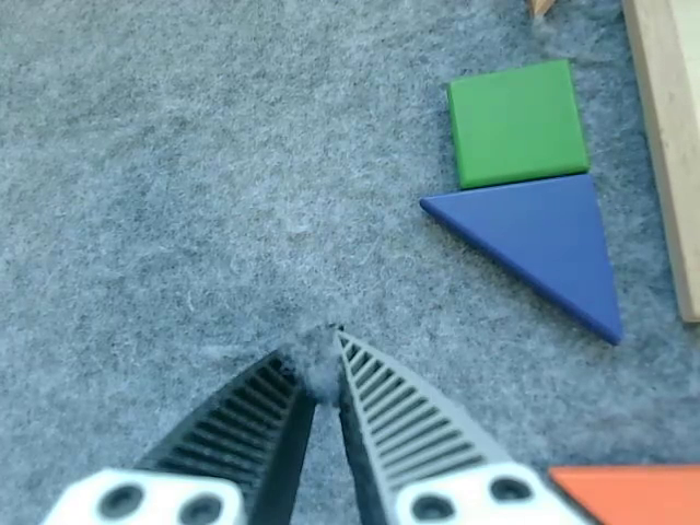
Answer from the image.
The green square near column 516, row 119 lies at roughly 14.0 cm from the camera.
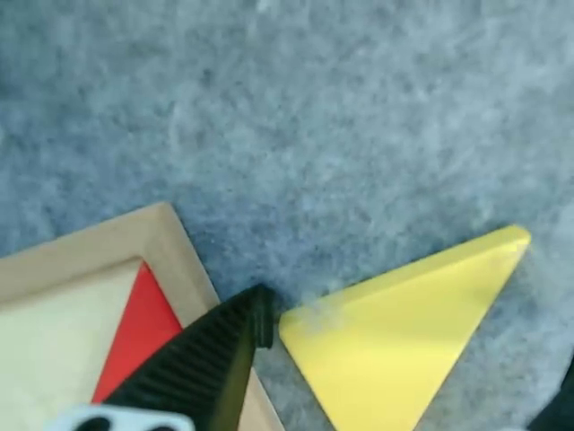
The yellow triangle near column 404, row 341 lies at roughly 11.1 cm from the camera.
